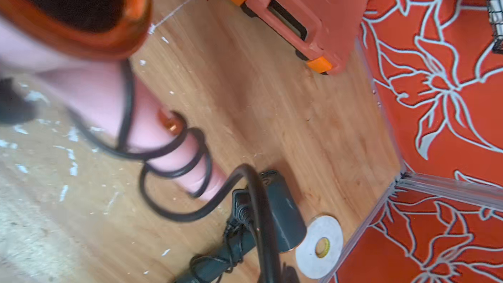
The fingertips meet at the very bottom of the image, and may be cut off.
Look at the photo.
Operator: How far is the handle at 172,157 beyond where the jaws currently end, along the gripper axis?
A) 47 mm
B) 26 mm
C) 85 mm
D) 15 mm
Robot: C
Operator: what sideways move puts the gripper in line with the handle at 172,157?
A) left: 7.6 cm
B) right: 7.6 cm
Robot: A
